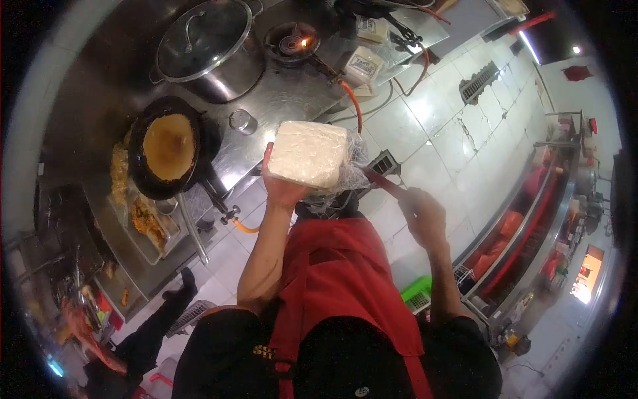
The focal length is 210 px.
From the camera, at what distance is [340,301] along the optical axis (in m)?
0.249

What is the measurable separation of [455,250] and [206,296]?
2210 mm

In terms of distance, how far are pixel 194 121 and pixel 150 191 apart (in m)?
0.299

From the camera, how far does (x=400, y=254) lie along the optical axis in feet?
4.696

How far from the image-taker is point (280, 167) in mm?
367

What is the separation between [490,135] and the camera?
4.571ft

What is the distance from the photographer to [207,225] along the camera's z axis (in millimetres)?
1061

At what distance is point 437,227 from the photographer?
35.4 cm

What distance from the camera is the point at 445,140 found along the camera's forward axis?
4.566 feet

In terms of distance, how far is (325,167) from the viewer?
357 millimetres

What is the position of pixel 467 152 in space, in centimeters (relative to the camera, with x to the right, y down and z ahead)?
(136.2, -43.1, 141.8)

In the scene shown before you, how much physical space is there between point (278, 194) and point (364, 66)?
1.896 feet

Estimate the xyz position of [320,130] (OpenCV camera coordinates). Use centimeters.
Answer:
(1.1, -12.7, 35.6)

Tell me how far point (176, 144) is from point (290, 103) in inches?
16.25

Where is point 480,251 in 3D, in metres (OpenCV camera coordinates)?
(1.540, 0.475, 1.393)

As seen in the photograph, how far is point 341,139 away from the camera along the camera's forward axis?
1.156 ft

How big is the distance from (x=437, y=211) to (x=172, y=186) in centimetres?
73.3

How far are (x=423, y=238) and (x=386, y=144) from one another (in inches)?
44.95
